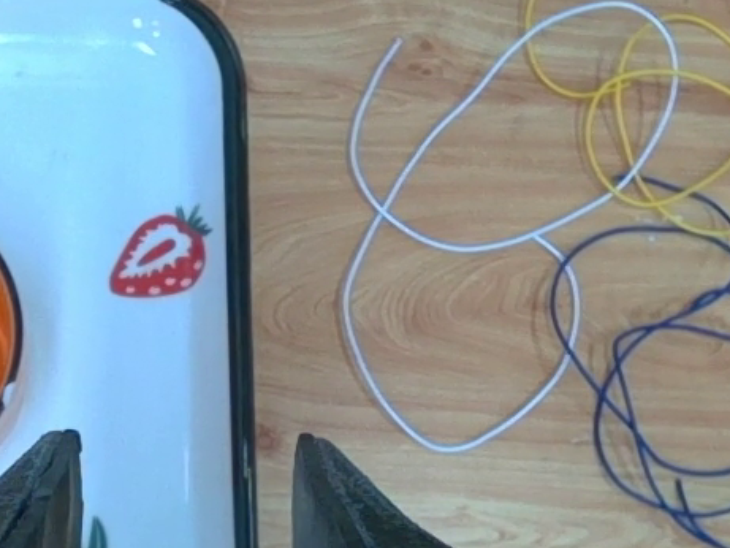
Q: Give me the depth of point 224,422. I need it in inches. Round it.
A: 15 inches
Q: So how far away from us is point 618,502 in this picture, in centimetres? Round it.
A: 42 centimetres
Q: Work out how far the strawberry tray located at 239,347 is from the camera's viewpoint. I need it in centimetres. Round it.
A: 38 centimetres
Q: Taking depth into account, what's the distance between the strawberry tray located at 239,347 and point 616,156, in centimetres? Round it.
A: 19 centimetres
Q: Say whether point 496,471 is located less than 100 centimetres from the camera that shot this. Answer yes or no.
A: yes
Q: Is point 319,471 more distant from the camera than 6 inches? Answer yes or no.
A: no
